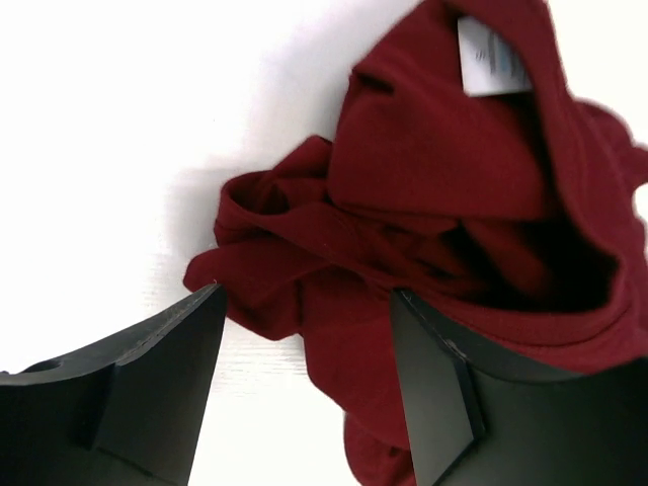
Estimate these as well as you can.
Depth difference? the spot at column 594, row 21 vs. the spot at column 162, row 21. [m] Just the number.
=> 0.060
Can you tell how far the spot at column 149, row 187 is from the camera, in m? Just the number.
=> 0.169
What's the range from the camera to the spot at column 407, row 263, in m? Just the number.
=> 0.161
Now determine: the spot at column 473, row 437 or the spot at column 426, row 414, which is farther from the camera?
=> spot at column 426, row 414
So how far away from us is the spot at column 331, row 221 in this picture, in m? Just the number.
=> 0.153
